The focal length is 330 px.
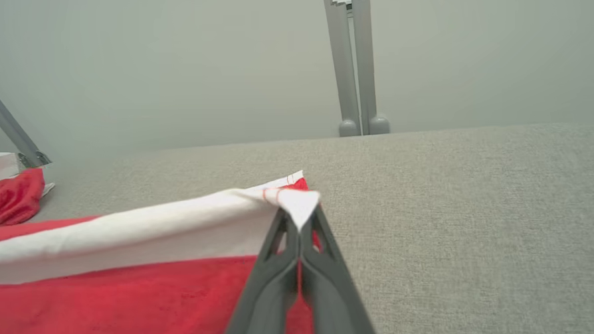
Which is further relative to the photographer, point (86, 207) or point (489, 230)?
point (86, 207)

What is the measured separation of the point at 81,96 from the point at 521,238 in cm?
97.1

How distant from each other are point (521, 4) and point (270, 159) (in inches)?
18.66

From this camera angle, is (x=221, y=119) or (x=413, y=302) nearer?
(x=413, y=302)

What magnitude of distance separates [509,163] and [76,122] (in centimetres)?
101.4

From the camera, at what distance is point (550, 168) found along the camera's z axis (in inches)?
12.02

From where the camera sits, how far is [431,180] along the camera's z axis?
12.53 inches

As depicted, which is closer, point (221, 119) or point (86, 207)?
point (86, 207)

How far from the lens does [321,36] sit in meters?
0.63

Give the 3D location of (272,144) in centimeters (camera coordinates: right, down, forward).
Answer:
(-3.2, -3.0, 44.8)

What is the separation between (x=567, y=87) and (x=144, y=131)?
3.033 ft

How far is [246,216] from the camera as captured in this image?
131 millimetres

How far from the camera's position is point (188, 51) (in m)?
0.70

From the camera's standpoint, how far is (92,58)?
2.511 ft

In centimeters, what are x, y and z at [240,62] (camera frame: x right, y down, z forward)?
(-11.8, -21.8, 69.2)

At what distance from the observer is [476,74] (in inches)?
23.92

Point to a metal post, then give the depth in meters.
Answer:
(362,45), 0.629 meters

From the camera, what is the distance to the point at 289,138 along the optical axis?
0.78 metres
